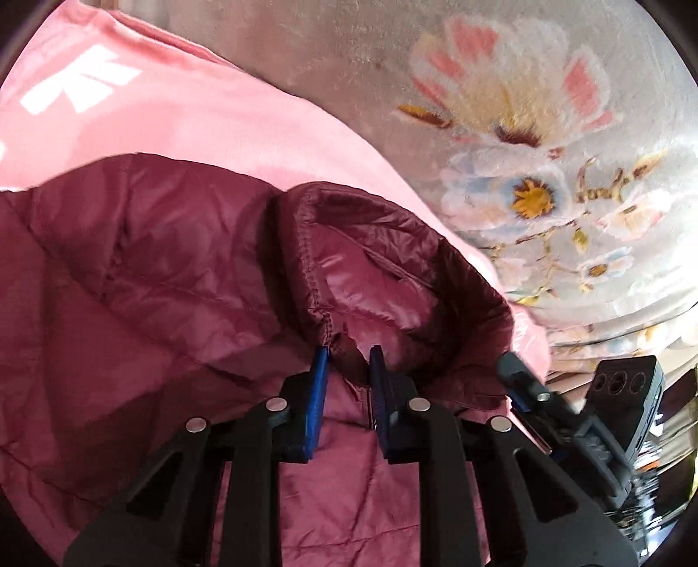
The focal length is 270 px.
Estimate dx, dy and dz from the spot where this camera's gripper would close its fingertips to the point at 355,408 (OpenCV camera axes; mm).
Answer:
(5, 48, 34)

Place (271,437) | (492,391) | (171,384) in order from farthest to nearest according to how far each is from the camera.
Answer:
1. (492,391)
2. (171,384)
3. (271,437)

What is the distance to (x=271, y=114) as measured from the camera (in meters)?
0.194

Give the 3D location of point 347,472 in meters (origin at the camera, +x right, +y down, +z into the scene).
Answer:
(-0.001, 0.120, 0.140)

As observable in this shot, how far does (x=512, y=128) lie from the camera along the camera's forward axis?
194 millimetres

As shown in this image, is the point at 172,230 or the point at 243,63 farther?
the point at 243,63

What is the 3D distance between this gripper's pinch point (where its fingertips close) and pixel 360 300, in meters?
0.066

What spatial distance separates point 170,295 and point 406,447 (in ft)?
0.384

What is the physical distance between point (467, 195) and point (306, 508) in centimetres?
37.2

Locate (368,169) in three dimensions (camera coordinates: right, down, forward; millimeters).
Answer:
(20, -117, 260)

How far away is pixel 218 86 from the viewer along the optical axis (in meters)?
0.169

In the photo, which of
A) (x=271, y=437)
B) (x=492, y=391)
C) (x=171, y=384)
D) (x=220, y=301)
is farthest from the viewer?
(x=492, y=391)

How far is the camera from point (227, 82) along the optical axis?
0.177 meters

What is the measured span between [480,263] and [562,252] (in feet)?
0.553

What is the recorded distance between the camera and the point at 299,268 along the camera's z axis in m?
0.138

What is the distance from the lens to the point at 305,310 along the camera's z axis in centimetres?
14.1

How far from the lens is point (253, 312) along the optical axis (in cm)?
13.7

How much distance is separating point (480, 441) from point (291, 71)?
0.289 metres

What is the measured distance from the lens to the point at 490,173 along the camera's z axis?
27.1 cm

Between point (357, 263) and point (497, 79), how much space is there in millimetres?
201

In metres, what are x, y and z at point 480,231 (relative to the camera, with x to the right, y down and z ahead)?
(0.211, -0.082, 0.388)

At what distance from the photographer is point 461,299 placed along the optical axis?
22.4cm

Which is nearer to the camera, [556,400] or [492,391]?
[556,400]

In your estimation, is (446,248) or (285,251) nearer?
(285,251)

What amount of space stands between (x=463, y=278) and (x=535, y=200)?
0.657 feet

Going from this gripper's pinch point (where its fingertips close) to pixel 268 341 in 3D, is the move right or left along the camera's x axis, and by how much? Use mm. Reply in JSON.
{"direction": "left", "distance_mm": 44}

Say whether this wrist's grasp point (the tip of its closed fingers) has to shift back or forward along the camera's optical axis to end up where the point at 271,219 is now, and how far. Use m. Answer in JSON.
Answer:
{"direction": "forward", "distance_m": 0.020}
